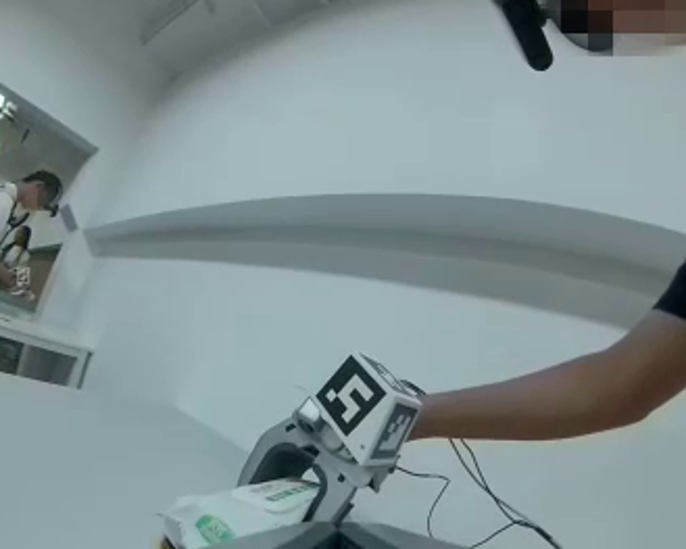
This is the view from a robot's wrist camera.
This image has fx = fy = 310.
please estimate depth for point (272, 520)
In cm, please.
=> 19.6
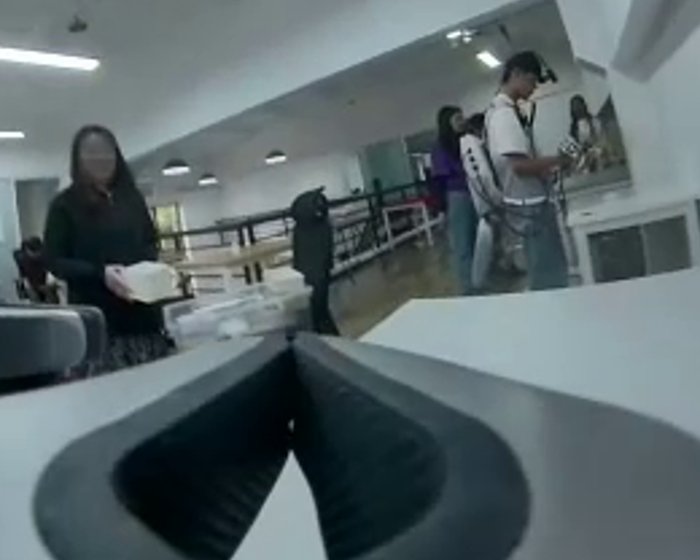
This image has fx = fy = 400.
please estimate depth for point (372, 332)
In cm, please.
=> 107.7
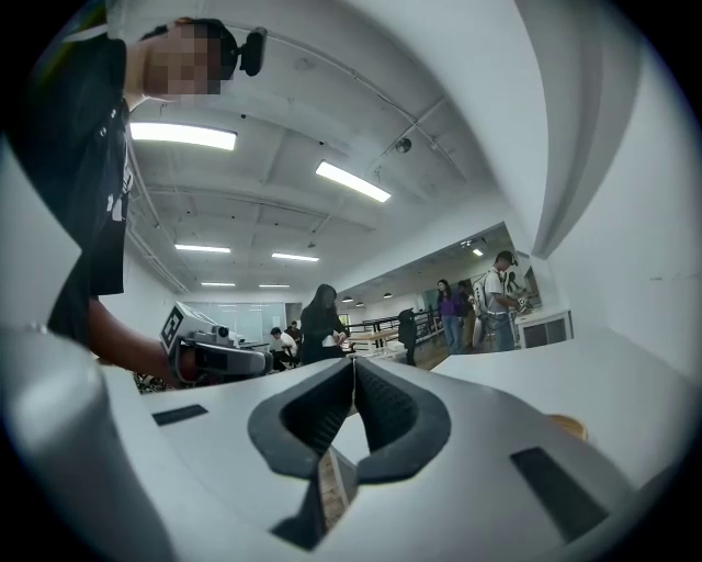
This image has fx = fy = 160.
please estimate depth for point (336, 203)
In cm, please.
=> 336.6
